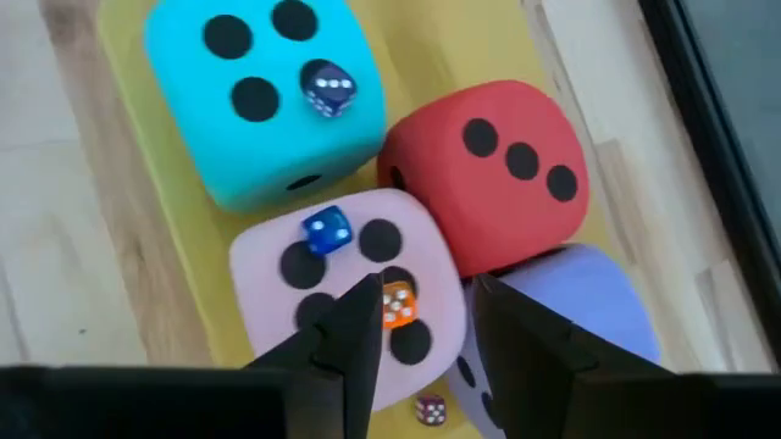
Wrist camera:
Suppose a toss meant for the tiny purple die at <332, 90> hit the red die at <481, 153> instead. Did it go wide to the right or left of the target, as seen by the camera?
right
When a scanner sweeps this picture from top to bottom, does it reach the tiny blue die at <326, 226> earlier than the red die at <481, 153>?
no
